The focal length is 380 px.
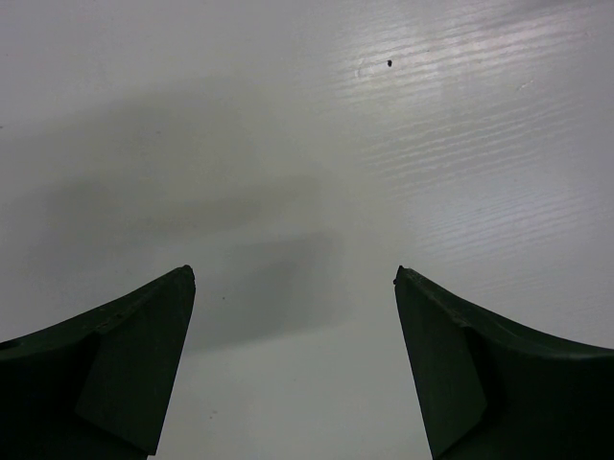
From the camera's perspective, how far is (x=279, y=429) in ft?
0.836

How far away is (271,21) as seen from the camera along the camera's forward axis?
176 mm

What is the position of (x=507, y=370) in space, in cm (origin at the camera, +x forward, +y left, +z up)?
(6.6, -3.5, -2.5)

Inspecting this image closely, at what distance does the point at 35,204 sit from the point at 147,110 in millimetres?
80

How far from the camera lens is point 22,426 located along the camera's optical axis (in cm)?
6.3

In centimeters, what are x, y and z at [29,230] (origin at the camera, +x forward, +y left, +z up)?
(20.2, 15.3, 0.0)

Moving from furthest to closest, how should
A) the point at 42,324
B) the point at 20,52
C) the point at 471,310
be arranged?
the point at 42,324 > the point at 20,52 > the point at 471,310

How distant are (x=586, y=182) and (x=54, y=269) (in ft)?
0.997

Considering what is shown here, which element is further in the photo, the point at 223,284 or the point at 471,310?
the point at 223,284

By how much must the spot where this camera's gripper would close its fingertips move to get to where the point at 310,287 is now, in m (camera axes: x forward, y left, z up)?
(0.072, -0.007, -0.015)

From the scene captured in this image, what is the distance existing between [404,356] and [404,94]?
6.27 inches

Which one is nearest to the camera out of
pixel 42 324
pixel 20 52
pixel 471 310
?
pixel 471 310

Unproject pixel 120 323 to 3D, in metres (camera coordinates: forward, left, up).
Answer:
(0.092, 0.047, -0.023)

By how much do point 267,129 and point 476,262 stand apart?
143 mm

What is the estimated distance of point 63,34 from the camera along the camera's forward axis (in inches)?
6.83

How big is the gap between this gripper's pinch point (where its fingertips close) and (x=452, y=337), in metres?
0.072

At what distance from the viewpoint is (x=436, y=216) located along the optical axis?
21.2cm

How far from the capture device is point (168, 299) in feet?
0.405

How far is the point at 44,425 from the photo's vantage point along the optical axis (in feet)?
0.221

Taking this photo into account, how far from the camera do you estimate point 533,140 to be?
20.1 cm

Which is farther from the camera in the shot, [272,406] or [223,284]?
[272,406]

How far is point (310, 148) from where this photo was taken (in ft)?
0.643

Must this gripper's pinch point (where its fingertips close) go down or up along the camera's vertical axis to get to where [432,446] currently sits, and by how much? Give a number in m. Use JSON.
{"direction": "down", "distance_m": 0.045}

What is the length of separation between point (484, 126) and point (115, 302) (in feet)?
0.618

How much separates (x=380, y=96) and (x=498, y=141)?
0.226 ft

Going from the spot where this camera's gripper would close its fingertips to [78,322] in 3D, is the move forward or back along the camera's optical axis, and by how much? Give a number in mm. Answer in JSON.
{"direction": "back", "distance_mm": 58}

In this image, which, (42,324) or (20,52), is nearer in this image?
(20,52)
